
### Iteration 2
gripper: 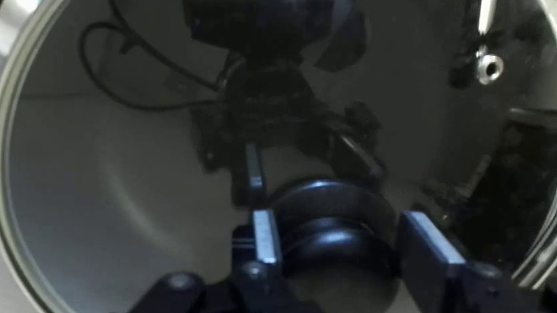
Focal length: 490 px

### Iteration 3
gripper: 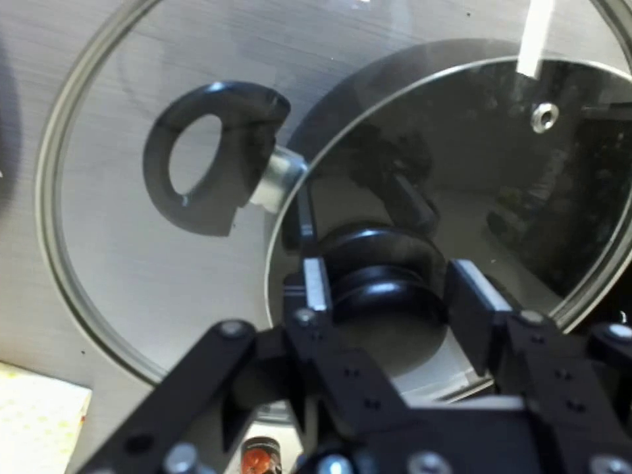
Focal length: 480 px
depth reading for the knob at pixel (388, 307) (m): 0.159
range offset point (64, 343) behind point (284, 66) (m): 0.087
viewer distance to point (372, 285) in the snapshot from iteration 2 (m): 0.162
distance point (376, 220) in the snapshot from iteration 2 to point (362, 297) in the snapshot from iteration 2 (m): 0.028
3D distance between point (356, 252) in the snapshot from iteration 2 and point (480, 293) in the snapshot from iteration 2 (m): 0.049
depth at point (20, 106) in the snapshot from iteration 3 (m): 0.310
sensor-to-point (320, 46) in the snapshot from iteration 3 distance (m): 0.312
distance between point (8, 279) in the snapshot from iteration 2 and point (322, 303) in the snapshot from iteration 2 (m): 0.274
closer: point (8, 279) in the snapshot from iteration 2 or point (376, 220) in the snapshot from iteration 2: point (376, 220) in the snapshot from iteration 2
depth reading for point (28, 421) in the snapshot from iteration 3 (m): 0.414
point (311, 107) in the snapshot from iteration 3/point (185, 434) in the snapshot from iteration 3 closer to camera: point (185, 434) in the snapshot from iteration 3
